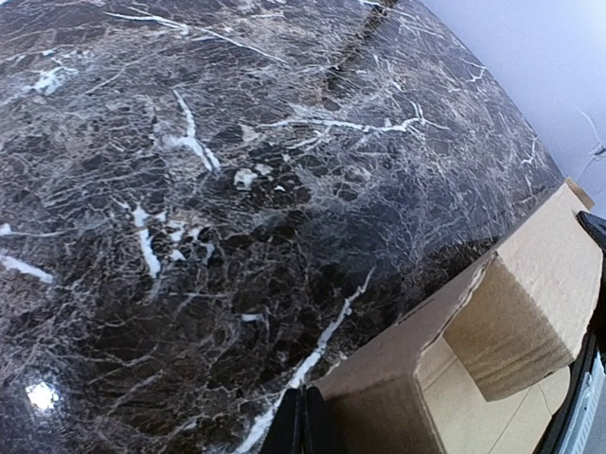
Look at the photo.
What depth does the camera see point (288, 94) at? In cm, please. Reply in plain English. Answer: Looks like 24.0 cm.
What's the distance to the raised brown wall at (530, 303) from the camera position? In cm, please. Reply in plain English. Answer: Estimated at 8.8 cm.
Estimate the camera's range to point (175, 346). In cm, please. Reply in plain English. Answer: Looks like 14.0 cm.
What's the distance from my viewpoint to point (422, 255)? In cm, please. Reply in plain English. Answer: Somewhere near 22.6 cm.
